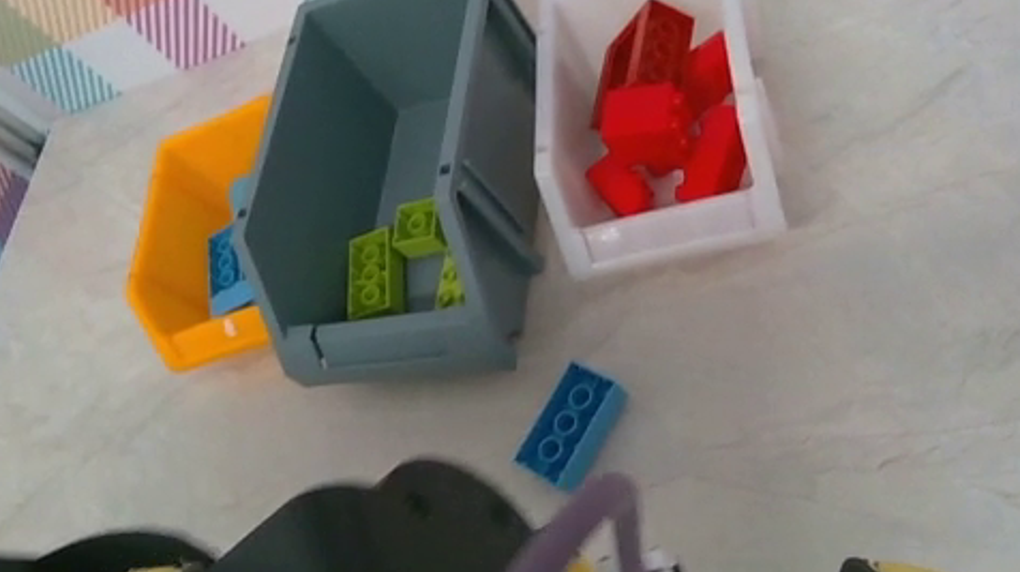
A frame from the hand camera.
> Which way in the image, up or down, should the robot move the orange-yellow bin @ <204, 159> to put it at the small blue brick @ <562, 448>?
Down.
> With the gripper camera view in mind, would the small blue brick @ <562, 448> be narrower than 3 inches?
Yes.
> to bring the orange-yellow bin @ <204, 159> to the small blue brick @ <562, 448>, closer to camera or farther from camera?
Closer.
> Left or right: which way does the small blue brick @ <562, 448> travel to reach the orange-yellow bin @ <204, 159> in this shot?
Left.
